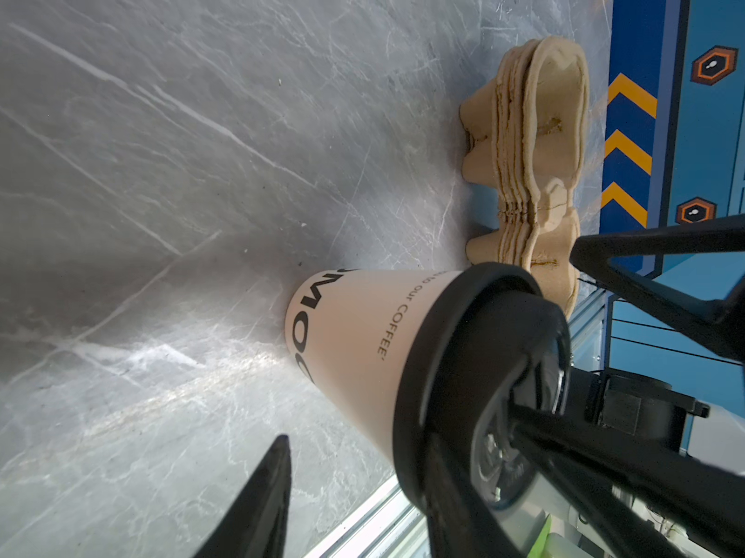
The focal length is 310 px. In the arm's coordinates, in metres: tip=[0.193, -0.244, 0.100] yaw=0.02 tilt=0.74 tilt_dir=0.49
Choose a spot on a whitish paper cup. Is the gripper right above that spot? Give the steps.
Whitish paper cup: at (357, 348)
Spot straight below the gripper: (248, 352)
Gap right in the picture ≈ 0.016 m
Gap up in the picture ≈ 0.021 m
Picture right, in the arm's axes = (cos(yaw), sin(yaw)) = (cos(0.02), sin(0.02)) = (1.000, 0.020)
Picture up, in the arm's axes = (-sin(yaw), cos(yaw)) = (-0.020, 1.000)
Move = gap right × picture right + gap up × picture up = 0.016 × (1.000, 0.020) + 0.021 × (-0.020, 1.000) = (0.016, 0.021) m
Goal = tip + move = (0.193, -0.244) + (0.016, 0.021) = (0.209, -0.223) m
Length of the move = √(0.016² + 0.021²) = 0.026 m
Lined up (within 0.02 m)? 0.026 ≥ 0.02, so no
